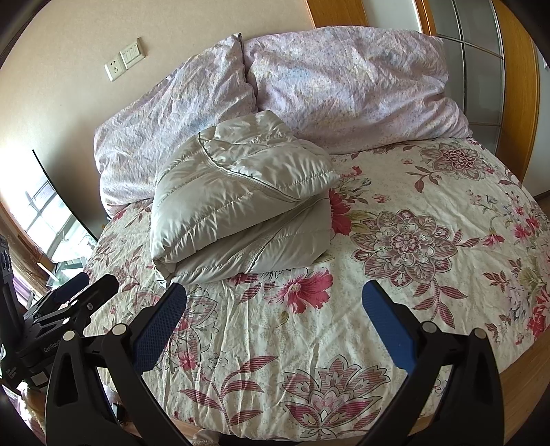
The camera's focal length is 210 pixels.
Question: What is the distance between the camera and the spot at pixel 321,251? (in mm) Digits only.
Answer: 264

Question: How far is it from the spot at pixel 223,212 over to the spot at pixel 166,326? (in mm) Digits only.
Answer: 167

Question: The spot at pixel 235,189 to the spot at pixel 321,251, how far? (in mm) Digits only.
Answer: 132

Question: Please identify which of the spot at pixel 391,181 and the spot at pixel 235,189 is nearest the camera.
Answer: spot at pixel 235,189

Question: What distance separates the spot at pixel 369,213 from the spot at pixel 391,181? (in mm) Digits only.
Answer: 97

